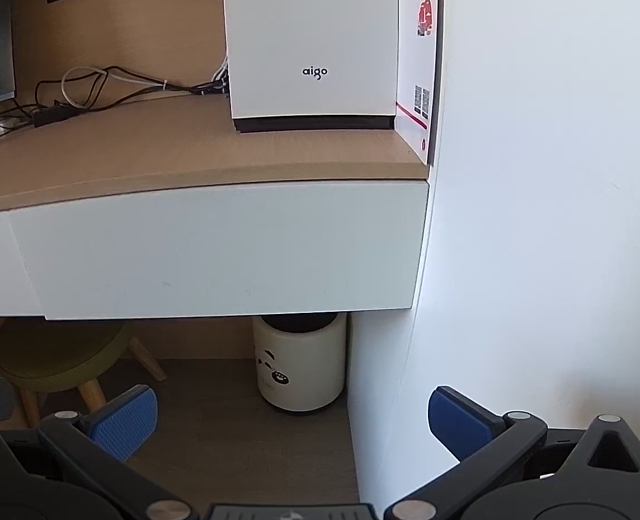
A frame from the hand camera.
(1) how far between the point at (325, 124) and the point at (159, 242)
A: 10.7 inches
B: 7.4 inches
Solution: A: 10.7 inches
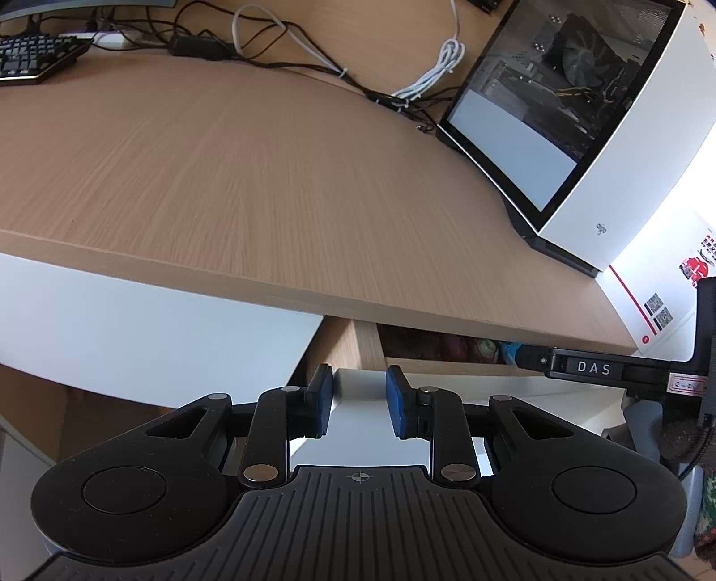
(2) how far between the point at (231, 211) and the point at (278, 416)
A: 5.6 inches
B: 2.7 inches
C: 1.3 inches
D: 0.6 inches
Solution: A: 5.6 inches
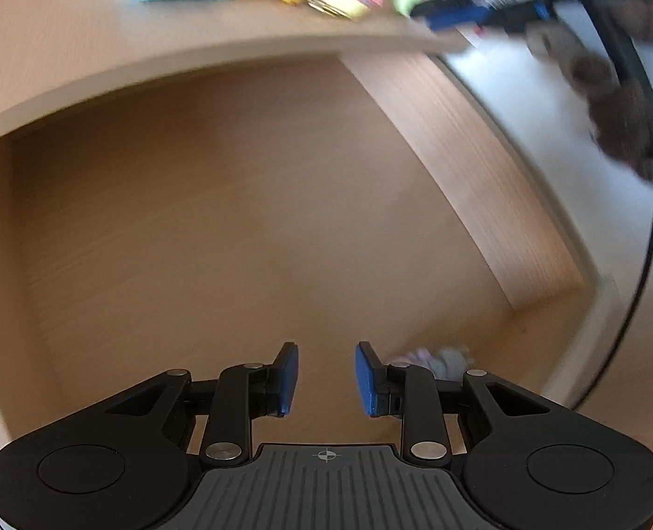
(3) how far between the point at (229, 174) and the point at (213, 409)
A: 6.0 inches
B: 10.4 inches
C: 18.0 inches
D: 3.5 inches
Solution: B: 10.4 inches
